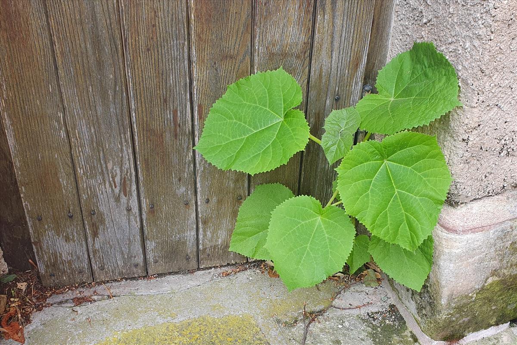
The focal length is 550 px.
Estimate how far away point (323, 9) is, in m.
1.00
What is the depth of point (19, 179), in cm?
103.5
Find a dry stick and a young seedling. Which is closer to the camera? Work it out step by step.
Dry stick: pixel (352, 307), depth ≈ 113.7 cm
Young seedling: pixel (362, 170), depth ≈ 92.3 cm
Depths: 92.3 < 113.7
Answer: young seedling
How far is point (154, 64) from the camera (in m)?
0.99
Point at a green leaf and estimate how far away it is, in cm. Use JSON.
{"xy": [396, 186], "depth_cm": 92.0}
